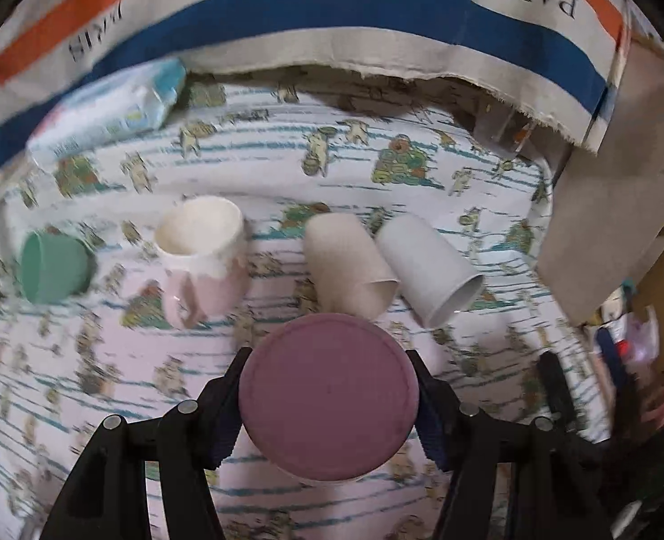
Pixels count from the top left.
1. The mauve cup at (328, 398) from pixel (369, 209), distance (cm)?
The distance is about 27.7 cm.
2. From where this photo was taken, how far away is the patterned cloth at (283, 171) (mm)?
The camera is 273 mm from the patterned cloth at (283, 171).
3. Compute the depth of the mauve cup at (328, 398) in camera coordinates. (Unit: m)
The camera is 0.087 m from the mauve cup at (328, 398).
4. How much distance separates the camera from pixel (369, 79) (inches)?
It's roughly 13.5 in from the lens.
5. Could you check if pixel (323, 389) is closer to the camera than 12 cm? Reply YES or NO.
YES
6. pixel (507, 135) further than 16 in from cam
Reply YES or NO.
NO
